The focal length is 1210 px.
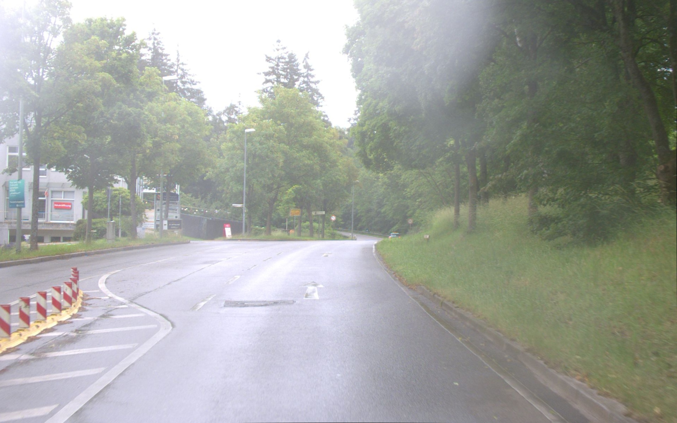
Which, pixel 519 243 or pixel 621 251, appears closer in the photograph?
pixel 621 251

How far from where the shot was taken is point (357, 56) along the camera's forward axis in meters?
62.1

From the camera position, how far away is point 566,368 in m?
9.89

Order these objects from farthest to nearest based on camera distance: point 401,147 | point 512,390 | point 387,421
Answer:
1. point 401,147
2. point 512,390
3. point 387,421

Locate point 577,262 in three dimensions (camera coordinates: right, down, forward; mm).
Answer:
(3910, 892, 19585)

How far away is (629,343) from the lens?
11.1 meters

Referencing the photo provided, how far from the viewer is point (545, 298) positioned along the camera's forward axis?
15.1 m

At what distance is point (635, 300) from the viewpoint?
1357cm

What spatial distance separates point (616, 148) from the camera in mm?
21341

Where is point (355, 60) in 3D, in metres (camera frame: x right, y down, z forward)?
(0.97, -7.46, 61.97)

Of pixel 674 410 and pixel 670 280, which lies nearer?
pixel 674 410

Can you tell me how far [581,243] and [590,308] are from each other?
8.39 meters

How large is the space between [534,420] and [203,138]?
58.8 meters

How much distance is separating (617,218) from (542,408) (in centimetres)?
1196

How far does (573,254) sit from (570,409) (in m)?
13.3

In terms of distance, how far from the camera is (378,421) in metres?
8.55

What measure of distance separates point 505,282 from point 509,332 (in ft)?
18.9

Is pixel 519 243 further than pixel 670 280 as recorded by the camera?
Yes

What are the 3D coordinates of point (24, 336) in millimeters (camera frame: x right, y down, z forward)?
(-3207, 1321, 12417)

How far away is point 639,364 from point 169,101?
40.7 m

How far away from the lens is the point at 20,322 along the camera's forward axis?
12269 millimetres

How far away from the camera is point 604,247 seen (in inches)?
860

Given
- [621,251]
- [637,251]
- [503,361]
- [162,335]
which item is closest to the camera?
[503,361]
